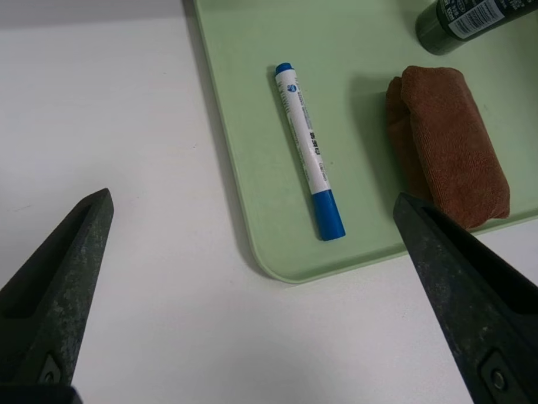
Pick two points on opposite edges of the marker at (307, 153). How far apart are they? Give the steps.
Real size ≈ 14.3 cm
Opposite edges: (280, 64), (334, 238)
Apparent size = √((334 - 280)² + (238 - 64)²) = 182 px
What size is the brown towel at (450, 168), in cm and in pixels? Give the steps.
Real size ≈ 13.2 cm
Opposite edges: (410, 66), (474, 227)
Apparent size = √((474 - 410)² + (227 - 66)²) = 173 px
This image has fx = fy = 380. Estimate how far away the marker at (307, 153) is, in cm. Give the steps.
Depth = focal length × real size / apparent size = 380 × 14.3 / 182 = 29.9 cm
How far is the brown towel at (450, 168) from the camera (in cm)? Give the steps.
Depth = focal length × real size / apparent size = 380 × 13.2 / 173 = 29.0 cm
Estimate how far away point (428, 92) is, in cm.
28.4
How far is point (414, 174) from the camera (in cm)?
30.2
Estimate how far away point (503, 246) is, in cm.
34.8
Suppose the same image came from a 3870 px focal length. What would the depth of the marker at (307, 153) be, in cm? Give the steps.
Depth = focal length × real size / apparent size = 3870 × 14.3 / 182 = 304.1 cm
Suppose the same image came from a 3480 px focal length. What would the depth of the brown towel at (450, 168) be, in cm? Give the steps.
Depth = focal length × real size / apparent size = 3480 × 13.2 / 173 = 265.5 cm
